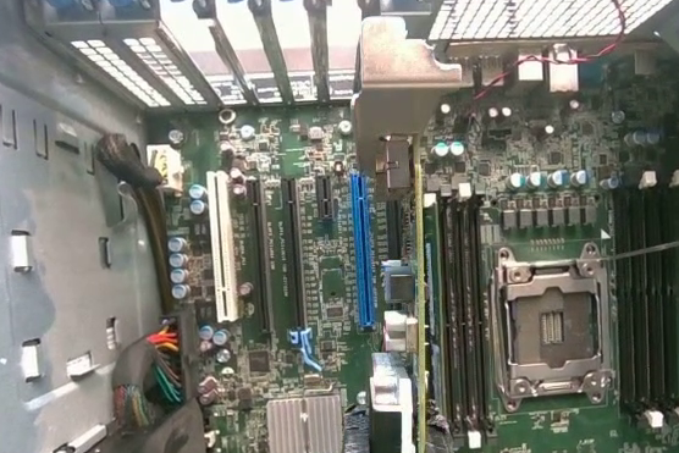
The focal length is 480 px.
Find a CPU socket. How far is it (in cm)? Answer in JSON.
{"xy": [551, 307], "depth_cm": 29.9}
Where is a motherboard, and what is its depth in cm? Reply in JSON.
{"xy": [555, 336], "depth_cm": 30.2}
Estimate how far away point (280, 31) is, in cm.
19.3
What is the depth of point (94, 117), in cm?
22.3
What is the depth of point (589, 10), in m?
0.230
